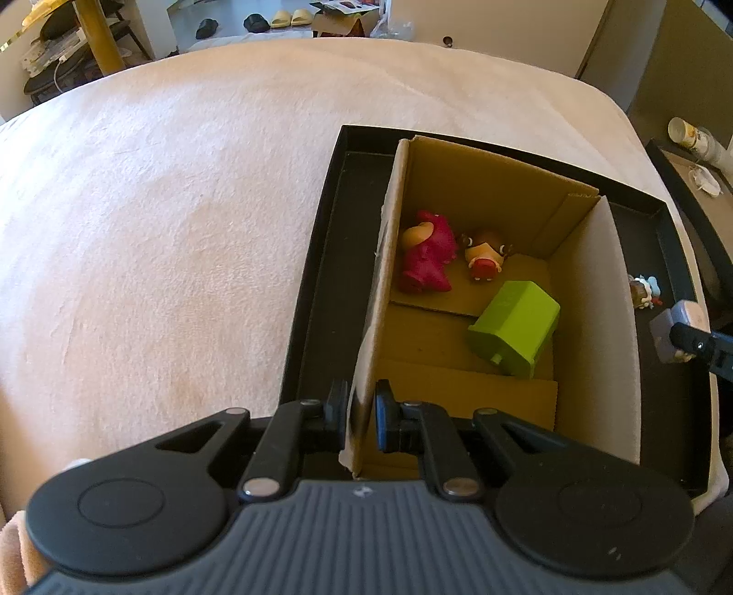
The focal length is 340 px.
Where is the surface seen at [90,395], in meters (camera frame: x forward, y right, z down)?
(0.213, -0.231, 0.076)

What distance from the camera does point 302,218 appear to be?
0.928 ft

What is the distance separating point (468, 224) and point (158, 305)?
0.844 feet

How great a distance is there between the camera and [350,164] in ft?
1.01

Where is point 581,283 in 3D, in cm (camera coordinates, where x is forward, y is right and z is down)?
(21.5, 16.1, -1.7)

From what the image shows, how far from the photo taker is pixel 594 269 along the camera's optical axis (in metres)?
0.20

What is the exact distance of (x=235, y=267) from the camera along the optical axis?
0.856 ft

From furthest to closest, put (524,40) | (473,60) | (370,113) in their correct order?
(524,40), (473,60), (370,113)

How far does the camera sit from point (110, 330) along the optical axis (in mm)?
235

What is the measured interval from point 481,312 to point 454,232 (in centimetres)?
6.7

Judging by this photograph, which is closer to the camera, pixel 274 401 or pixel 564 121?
pixel 274 401

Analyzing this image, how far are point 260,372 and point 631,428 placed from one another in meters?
0.24

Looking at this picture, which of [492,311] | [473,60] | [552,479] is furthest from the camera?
[473,60]

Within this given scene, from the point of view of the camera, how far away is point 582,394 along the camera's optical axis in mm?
193

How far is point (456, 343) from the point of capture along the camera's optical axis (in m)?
0.24

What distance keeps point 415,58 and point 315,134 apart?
241mm

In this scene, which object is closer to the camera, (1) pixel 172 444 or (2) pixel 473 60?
(1) pixel 172 444

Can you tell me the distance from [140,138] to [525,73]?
23.04 inches

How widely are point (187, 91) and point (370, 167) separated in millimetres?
335

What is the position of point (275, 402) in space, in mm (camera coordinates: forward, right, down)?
(221, -60, 66)

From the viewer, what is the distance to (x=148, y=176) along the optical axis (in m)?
0.31

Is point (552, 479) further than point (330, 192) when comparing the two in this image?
No

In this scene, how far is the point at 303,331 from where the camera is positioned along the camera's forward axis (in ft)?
0.77
